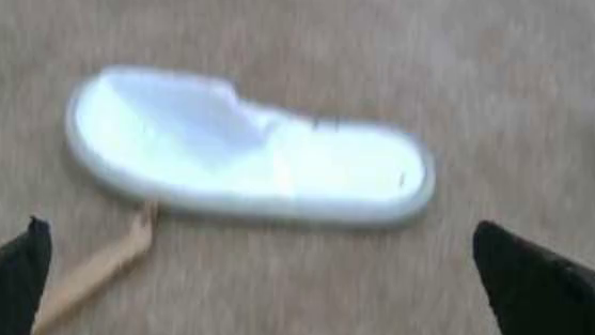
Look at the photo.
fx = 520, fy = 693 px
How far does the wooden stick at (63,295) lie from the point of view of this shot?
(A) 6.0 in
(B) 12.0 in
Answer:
B
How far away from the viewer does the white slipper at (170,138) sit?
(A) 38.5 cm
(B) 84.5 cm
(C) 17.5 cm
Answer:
A
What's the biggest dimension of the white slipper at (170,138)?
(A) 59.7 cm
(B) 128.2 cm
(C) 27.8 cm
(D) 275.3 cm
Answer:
C
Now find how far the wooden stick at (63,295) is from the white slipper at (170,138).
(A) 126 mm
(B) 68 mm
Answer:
A
